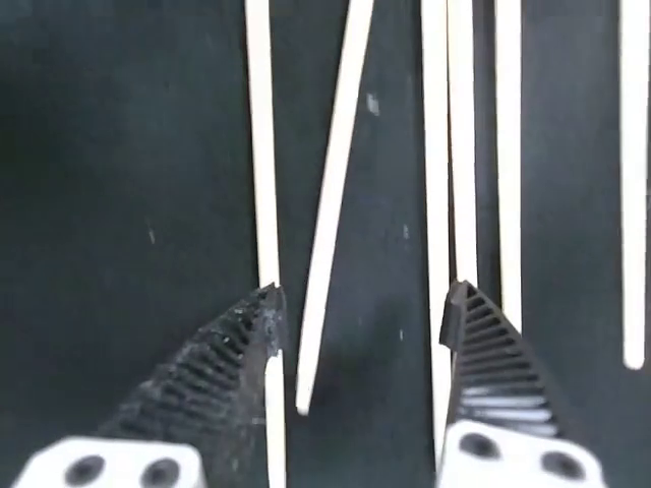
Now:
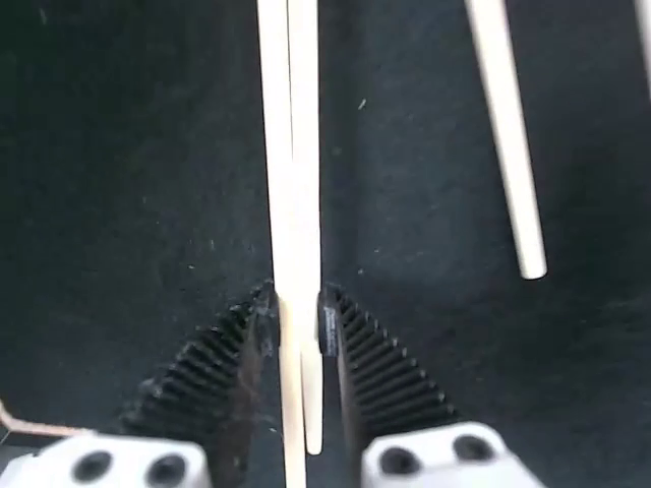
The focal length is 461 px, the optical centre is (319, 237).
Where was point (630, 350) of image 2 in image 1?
out of view
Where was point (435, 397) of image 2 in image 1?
on the gripper
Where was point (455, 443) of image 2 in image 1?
on the gripper
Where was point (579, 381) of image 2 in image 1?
out of view
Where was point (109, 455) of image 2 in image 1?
on the gripper
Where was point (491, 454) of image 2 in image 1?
on the gripper
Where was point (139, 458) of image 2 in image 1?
on the gripper
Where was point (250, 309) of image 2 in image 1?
on the gripper
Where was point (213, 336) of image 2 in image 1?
on the gripper
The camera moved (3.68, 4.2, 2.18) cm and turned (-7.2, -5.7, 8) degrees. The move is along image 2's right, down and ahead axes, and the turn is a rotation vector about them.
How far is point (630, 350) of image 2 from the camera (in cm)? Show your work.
Match in image 1: out of view, so can't triangulate
Depth by eye: about 16.1 cm
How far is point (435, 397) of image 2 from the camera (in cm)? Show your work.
Match in image 1: it moves with the camera, so can't triangulate
Depth by eye: about 9.0 cm
